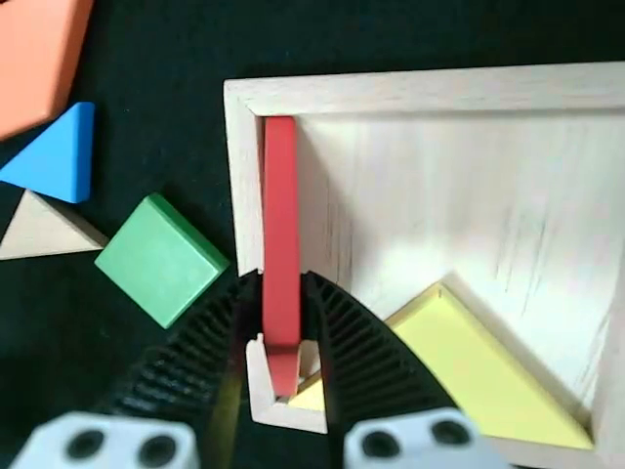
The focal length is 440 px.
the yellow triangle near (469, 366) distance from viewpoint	14.3 centimetres
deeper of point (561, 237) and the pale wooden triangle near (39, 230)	the pale wooden triangle near (39, 230)
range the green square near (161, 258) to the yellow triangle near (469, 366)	10.7 centimetres
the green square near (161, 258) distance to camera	15.1 centimetres
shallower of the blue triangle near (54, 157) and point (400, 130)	point (400, 130)
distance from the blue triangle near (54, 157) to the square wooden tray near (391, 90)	11.3 centimetres
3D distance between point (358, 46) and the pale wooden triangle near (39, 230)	12.9 centimetres
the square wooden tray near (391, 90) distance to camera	12.3 centimetres
